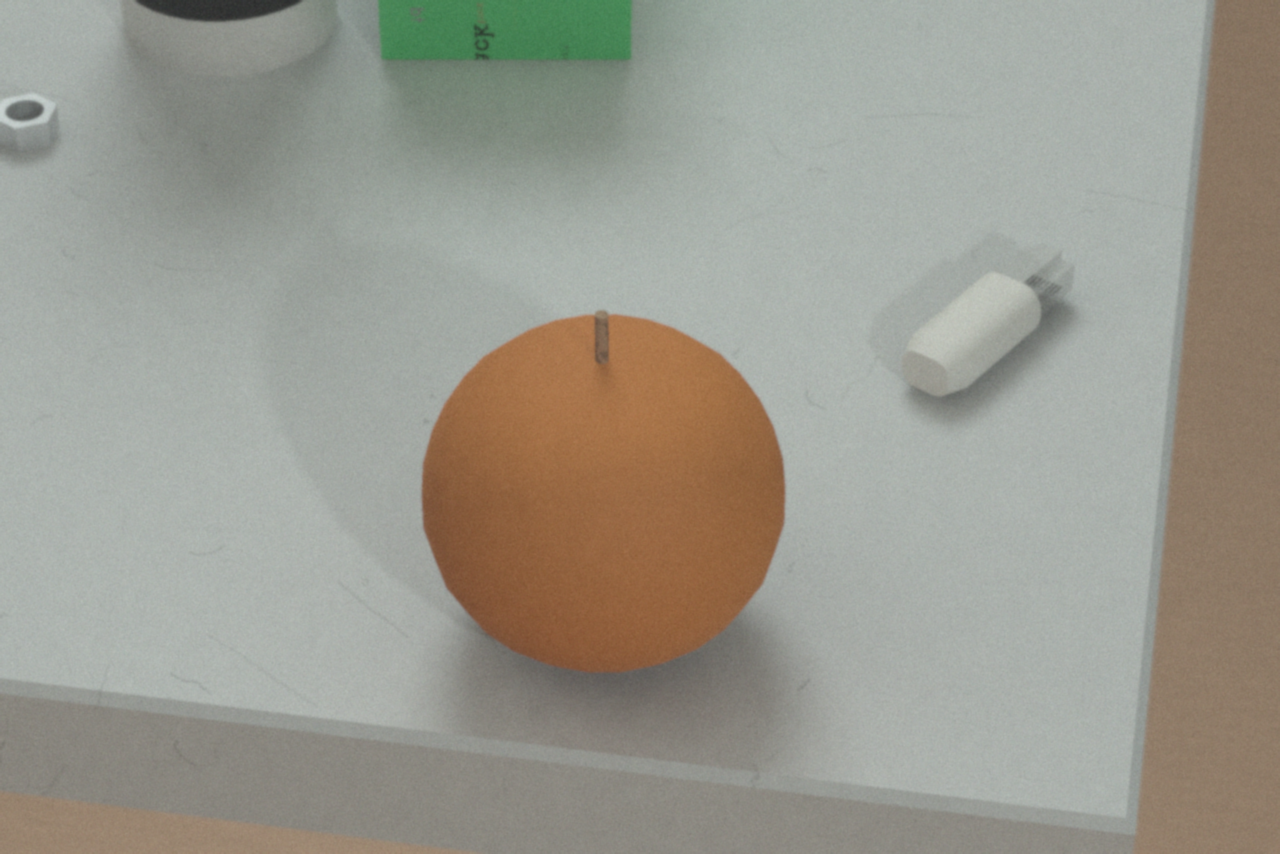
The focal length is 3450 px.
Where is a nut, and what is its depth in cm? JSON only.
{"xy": [28, 122], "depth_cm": 77.8}
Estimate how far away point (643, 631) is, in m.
0.616
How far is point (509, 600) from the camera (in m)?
0.616
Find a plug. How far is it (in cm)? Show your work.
Position in the image: (986, 321)
Edges: (964, 293), (1011, 347)
Span in pixels = √((1011 − 964)² + (347 − 293)²) = 72 px
True span ≈ 1.5 cm
Depth = focal length × true span ÷ span in pixels = 3450 × 1.5 ÷ 72 = 71.9 cm
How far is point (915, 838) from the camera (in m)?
0.625
